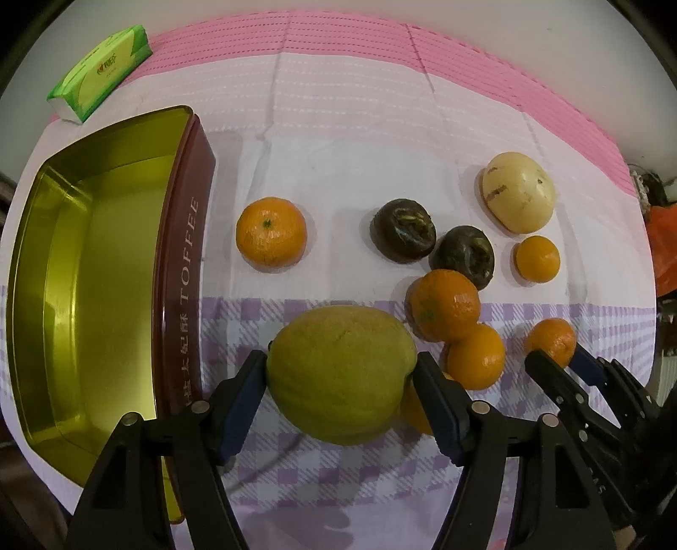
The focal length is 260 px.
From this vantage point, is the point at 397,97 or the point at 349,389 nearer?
the point at 349,389

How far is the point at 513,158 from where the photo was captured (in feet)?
0.480

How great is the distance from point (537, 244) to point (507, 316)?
6.0cm

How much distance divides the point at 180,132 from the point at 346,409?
191 millimetres

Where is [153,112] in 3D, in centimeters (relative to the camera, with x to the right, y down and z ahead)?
(-11.8, -11.0, 10.5)

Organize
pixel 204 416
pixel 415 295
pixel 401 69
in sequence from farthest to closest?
pixel 401 69, pixel 415 295, pixel 204 416

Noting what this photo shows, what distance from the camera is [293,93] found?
0.576 ft

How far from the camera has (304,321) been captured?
10.4 centimetres

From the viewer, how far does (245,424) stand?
3.24 inches

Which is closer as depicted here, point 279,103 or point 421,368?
point 421,368

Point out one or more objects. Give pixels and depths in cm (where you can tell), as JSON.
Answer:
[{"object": "pebbly green pear", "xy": [341, 374], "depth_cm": 8.9}, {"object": "glossy gold tin", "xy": [96, 262]}, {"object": "soft pink-and-lilac checked cloth", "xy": [338, 140], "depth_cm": 17.2}]

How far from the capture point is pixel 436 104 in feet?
0.644

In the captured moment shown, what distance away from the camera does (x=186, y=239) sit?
0.122 m

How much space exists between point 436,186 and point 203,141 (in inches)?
6.56

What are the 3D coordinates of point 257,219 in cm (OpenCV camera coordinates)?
(-4.1, -3.4, 12.4)

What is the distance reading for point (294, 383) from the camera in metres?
0.094

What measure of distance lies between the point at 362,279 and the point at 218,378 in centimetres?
10.6

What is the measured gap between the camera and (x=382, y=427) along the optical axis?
94mm
